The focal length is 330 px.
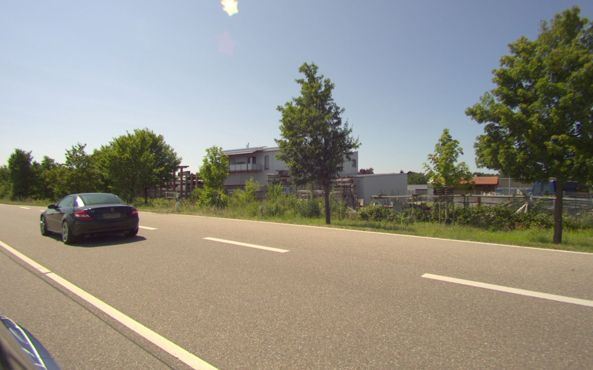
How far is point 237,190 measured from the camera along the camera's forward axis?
37573 millimetres

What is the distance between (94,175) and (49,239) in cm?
2873

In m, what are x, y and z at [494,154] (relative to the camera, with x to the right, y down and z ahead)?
(6.91, -1.05, 11.64)

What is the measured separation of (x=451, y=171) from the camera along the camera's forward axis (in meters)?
18.8

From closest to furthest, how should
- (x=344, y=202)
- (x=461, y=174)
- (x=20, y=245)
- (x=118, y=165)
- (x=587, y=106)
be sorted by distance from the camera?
(x=20, y=245) → (x=587, y=106) → (x=461, y=174) → (x=344, y=202) → (x=118, y=165)

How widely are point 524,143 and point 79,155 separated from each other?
38.9 meters

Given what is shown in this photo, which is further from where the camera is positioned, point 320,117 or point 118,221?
point 320,117

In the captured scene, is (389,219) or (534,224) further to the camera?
(389,219)

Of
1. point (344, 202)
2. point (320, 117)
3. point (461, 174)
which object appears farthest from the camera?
point (344, 202)

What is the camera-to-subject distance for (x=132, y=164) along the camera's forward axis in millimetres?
27791

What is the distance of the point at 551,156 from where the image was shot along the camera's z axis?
410 inches

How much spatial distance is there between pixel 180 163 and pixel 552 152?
114 ft

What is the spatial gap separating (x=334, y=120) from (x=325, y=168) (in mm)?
2512

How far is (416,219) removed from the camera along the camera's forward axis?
2125cm

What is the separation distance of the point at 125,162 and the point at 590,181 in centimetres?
2885

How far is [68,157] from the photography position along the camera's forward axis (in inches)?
1372

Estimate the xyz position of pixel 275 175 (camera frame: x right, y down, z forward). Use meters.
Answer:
(-3.69, -1.61, 56.50)

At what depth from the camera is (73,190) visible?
33.4 meters

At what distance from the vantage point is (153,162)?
2977 cm

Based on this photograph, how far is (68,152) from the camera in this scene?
35.0 meters

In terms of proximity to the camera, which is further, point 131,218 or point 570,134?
point 570,134

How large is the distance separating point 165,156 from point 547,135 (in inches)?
1321

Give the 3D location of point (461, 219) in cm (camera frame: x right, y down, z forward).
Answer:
(966, 194, 1952)
